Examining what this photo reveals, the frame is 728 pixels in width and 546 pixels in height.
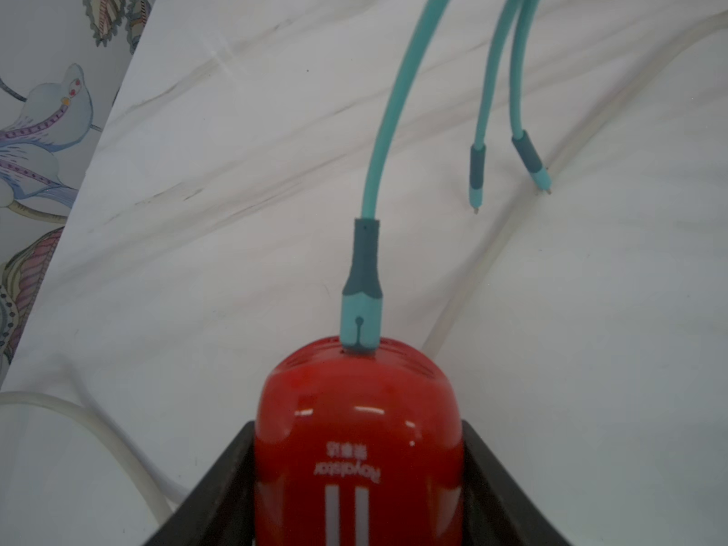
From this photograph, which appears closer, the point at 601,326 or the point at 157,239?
the point at 601,326

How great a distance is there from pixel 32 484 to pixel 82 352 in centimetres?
7.3

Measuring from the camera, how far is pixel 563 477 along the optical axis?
0.396ft

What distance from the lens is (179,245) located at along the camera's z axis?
7.91 inches

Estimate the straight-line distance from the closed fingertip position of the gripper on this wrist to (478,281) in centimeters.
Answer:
8.7

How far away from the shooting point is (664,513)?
0.111 m

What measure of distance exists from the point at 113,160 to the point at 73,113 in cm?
10.5

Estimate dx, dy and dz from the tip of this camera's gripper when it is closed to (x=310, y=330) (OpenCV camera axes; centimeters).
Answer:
(-2.7, -2.0, 6.6)

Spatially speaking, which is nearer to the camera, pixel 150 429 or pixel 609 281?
pixel 609 281

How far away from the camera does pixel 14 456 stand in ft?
0.631

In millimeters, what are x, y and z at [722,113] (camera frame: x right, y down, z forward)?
(161, -67, 138)

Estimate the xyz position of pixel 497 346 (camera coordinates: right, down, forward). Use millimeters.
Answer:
(59, 31, 138)

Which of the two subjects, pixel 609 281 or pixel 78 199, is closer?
pixel 609 281

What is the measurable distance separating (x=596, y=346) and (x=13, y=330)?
41.7 cm

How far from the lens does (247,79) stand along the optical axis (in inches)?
8.91

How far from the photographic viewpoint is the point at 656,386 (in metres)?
0.120

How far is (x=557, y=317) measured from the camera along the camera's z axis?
13.5cm

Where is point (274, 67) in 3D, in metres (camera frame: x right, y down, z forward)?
(-0.066, -0.143, 0.222)

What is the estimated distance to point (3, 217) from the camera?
0.249 meters

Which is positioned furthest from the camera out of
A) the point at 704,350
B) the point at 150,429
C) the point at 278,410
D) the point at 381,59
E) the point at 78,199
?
the point at 78,199

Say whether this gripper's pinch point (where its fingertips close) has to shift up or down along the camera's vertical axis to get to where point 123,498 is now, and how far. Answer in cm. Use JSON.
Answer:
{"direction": "down", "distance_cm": 6.6}

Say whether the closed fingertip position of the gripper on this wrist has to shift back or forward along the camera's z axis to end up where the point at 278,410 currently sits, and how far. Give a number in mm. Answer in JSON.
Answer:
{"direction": "back", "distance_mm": 30}

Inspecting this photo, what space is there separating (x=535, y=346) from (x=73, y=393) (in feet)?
0.876

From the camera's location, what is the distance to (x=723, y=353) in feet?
0.386

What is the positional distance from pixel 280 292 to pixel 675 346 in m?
0.177

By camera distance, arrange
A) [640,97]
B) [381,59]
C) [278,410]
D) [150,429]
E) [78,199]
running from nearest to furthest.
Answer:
[278,410] < [640,97] < [150,429] < [381,59] < [78,199]

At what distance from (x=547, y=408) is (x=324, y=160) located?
0.542 ft
